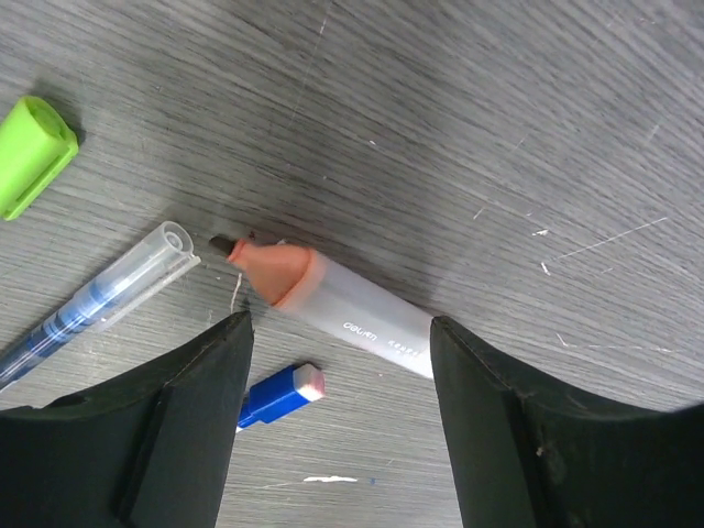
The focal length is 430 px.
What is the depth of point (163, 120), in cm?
10.5
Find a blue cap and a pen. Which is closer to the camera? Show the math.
Blue cap: pixel (292, 387), depth ~ 16.7 cm
Pen: pixel (162, 257), depth ~ 12.2 cm
Comparison: 12.2 < 16.7
Closer: pen
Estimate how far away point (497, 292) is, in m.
0.16
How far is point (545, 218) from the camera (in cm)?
14.1
